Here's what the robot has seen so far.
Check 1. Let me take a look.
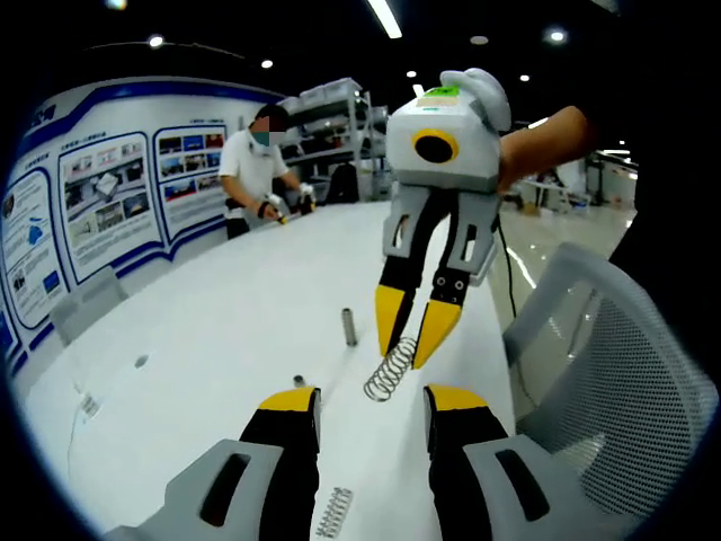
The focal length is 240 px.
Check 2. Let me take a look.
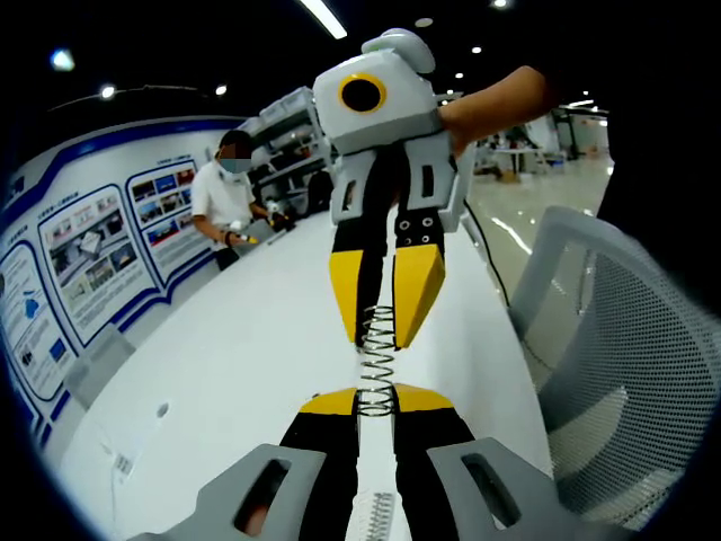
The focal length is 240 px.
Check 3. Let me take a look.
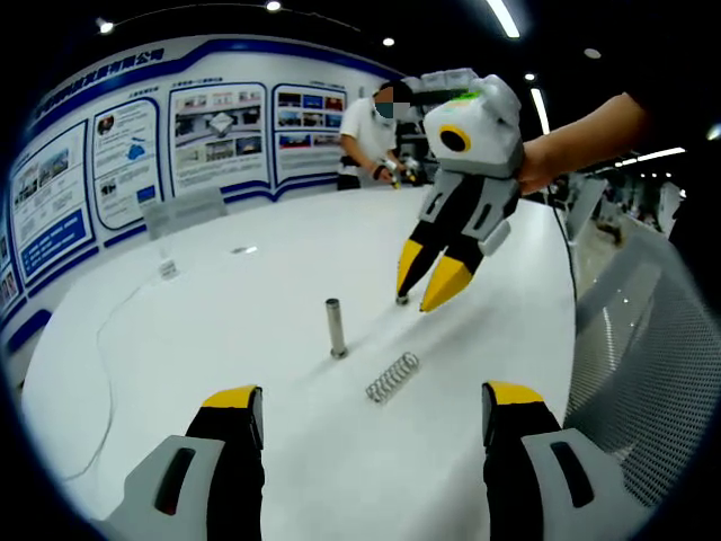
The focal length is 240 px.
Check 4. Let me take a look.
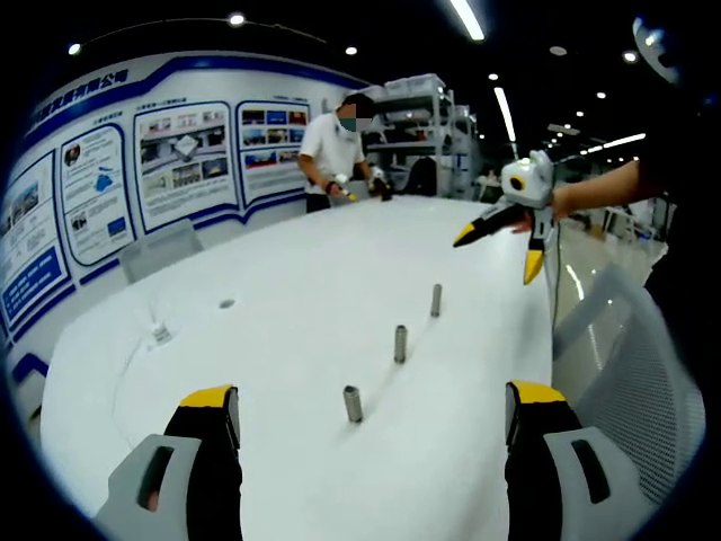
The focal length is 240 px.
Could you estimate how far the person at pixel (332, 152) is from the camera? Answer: 1.414m.
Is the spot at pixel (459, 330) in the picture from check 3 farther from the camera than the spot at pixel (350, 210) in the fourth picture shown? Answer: No.
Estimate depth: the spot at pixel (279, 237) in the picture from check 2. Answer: 1.398m.
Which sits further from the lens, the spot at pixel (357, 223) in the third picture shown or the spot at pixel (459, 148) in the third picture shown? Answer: The spot at pixel (357, 223) in the third picture shown.
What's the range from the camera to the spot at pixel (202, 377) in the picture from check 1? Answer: 0.273m.
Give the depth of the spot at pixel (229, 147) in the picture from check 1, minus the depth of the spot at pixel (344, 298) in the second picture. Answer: 0.966m.
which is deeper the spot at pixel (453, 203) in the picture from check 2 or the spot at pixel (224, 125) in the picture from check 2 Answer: The spot at pixel (224, 125) in the picture from check 2.
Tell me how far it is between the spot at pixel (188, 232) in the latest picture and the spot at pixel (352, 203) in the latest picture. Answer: 1.027m.
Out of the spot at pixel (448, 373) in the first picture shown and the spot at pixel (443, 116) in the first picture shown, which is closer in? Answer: The spot at pixel (443, 116) in the first picture shown.
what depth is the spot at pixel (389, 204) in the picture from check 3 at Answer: 0.879m.
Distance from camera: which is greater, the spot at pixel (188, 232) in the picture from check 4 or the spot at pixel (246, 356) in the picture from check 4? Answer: The spot at pixel (188, 232) in the picture from check 4.
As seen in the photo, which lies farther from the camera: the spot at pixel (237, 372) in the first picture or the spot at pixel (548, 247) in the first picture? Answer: The spot at pixel (548, 247) in the first picture.
